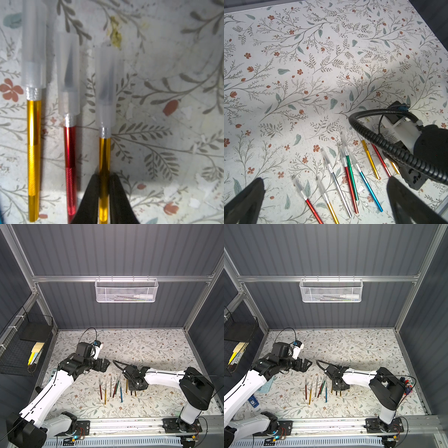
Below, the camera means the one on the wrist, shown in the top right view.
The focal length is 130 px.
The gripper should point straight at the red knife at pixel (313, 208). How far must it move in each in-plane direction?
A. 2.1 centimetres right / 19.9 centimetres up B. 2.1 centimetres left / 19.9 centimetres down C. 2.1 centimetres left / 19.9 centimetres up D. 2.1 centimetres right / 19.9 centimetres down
B

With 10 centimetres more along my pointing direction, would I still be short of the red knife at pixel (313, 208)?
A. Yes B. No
B

